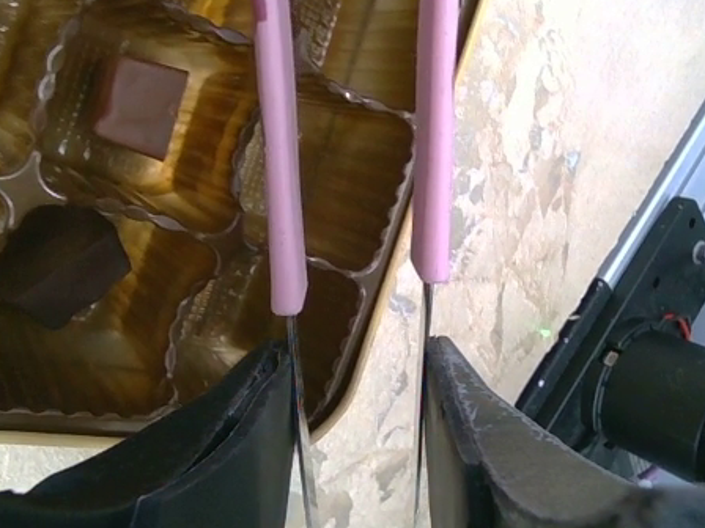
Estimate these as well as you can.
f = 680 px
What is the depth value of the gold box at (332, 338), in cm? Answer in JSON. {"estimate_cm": 18.2}
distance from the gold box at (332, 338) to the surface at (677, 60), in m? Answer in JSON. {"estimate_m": 0.257}
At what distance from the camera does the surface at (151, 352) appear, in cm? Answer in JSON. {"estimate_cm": 16.5}
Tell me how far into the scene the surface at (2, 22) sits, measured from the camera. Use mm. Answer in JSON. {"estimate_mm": 141}
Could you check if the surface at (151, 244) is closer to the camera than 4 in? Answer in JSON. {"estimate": false}
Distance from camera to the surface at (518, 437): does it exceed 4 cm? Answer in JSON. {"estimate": true}
